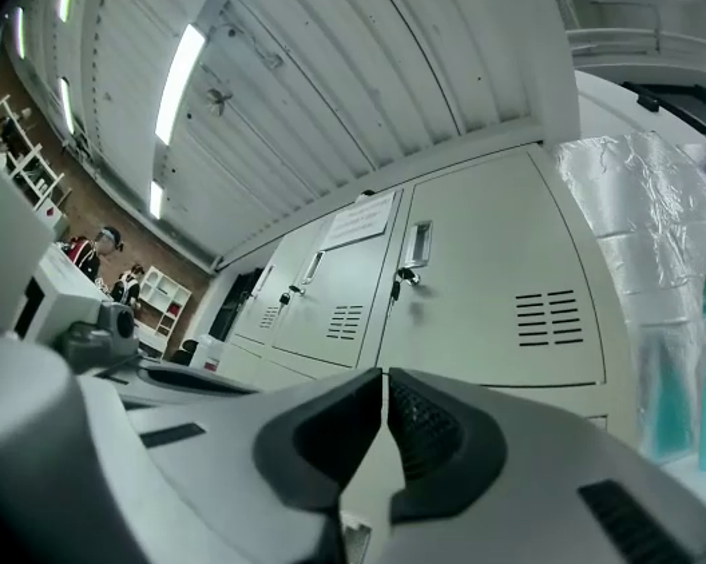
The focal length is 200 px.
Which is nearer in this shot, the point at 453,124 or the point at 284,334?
the point at 284,334

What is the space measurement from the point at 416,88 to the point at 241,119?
59.51 inches

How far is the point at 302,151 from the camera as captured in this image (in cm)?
158.0

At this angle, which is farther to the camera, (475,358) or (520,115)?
(520,115)

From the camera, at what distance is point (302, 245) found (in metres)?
0.652

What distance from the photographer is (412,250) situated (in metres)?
0.328

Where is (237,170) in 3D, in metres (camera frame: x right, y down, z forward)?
(-1.333, -1.210, 1.959)

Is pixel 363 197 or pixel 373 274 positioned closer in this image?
pixel 373 274

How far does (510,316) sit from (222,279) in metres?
4.700

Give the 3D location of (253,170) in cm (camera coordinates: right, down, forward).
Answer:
(-110.2, -116.5, 191.3)

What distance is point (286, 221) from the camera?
2.418 meters

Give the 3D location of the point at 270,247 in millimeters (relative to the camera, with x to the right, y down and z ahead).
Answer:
(-1158, -462, 2755)

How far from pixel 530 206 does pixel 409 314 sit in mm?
244

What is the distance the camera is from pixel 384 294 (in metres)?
0.318

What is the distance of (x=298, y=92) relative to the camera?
1.126 metres

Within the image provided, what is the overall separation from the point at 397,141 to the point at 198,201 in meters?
3.102

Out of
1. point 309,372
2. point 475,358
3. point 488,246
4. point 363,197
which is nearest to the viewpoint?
point 475,358

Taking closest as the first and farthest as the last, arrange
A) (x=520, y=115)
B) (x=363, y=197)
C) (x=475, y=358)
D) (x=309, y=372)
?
(x=475, y=358)
(x=309, y=372)
(x=363, y=197)
(x=520, y=115)

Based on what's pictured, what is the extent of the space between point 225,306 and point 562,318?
450.3 centimetres

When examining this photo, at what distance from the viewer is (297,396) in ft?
0.242

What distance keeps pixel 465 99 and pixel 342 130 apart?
912 mm

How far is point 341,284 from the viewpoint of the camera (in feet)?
1.329

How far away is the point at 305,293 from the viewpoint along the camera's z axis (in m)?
0.476
